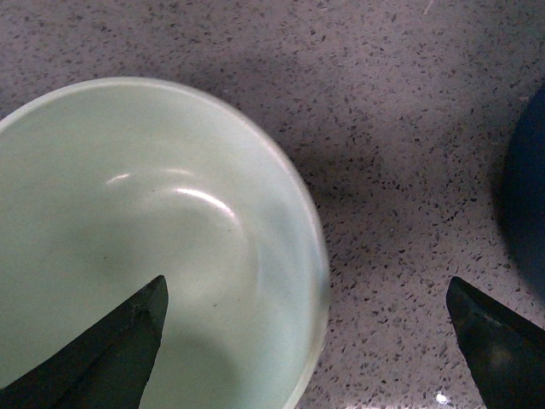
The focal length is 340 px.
Depth aside, aligning with the green bowl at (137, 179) needs a move of 6.7 centimeters left and 0.7 centimeters up.
Moving straight along its axis, the tool tip reaches the level of the green bowl after 5.8 centimeters.
